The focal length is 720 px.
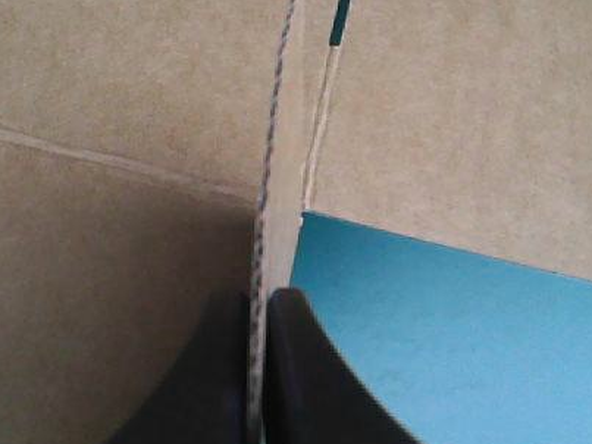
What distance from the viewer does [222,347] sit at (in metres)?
0.10

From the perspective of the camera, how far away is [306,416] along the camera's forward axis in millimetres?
84

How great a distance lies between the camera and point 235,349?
99mm

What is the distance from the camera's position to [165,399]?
87 millimetres

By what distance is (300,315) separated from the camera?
0.358ft

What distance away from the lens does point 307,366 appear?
94 millimetres
